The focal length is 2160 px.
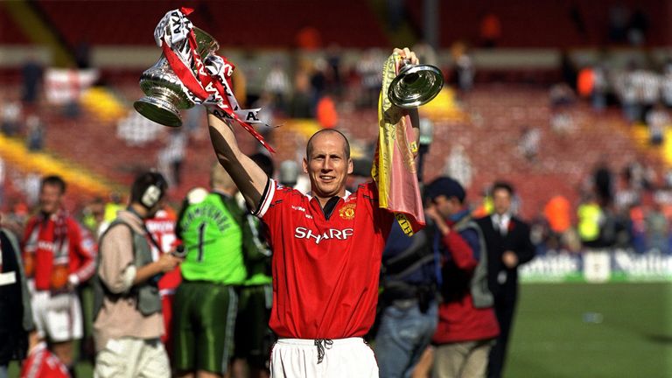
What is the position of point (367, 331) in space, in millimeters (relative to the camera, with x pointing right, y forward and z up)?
(163, 10984, -724)

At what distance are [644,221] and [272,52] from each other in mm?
19589

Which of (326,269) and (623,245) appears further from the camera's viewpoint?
(623,245)

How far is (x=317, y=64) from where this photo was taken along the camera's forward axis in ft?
236

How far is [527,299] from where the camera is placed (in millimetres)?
42969

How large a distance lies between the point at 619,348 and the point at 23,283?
14.8 m

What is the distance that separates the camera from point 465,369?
16.8 metres

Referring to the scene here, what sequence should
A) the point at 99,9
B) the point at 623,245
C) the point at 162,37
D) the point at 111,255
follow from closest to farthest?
the point at 162,37
the point at 111,255
the point at 623,245
the point at 99,9

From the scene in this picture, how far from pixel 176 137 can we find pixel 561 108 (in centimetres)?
1413

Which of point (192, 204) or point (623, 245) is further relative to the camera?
point (623, 245)

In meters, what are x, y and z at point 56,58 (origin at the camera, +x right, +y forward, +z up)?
(-9.66, 74.56, 4.52)

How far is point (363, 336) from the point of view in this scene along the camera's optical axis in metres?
11.0

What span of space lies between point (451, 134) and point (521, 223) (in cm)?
4739

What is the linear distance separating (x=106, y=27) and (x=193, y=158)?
14346mm

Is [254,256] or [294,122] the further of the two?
[294,122]

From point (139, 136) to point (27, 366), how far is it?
47.7 m

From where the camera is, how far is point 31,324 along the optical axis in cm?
1559

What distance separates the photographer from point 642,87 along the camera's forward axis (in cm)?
7219

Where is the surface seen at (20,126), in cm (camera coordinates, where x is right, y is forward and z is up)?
(-954, 6525, 189)

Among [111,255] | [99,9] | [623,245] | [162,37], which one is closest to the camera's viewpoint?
[162,37]

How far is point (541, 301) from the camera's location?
4225 centimetres

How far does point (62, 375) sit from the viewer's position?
60.3 feet

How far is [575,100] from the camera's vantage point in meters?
73.7
